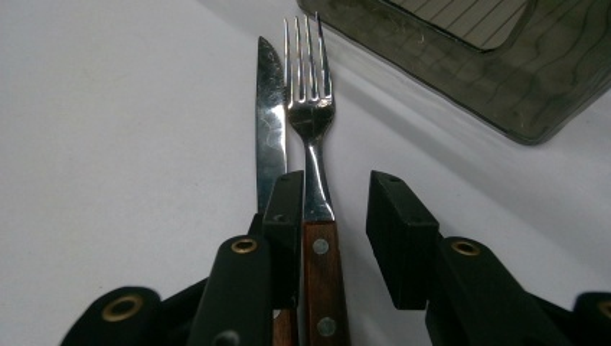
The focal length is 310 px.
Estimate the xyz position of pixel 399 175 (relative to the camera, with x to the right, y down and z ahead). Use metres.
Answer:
(0.041, 0.001, 0.135)

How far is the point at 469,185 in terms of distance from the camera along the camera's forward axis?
0.428 feet

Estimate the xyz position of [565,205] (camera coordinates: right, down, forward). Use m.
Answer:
(0.104, 0.013, 0.124)

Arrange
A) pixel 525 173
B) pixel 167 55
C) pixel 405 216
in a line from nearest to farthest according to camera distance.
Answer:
pixel 405 216 → pixel 525 173 → pixel 167 55

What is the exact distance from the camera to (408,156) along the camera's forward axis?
0.139 meters

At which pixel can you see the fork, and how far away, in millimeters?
(310, 108), 152 millimeters

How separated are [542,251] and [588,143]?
5.7 cm

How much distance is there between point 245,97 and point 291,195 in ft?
0.302

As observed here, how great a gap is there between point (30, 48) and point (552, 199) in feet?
0.970

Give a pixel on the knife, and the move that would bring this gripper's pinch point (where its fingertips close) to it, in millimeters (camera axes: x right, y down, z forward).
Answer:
(270, 121), offset (-26, -31, 38)

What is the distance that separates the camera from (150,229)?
5.21 inches

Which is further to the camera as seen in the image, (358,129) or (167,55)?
(167,55)

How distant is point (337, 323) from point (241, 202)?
6.2cm

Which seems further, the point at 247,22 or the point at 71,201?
the point at 247,22

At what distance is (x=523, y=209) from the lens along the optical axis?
124 mm

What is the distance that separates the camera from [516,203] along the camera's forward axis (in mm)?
125

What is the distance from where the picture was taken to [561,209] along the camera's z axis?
0.123m

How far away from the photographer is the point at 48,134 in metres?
0.163

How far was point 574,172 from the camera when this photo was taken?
129mm
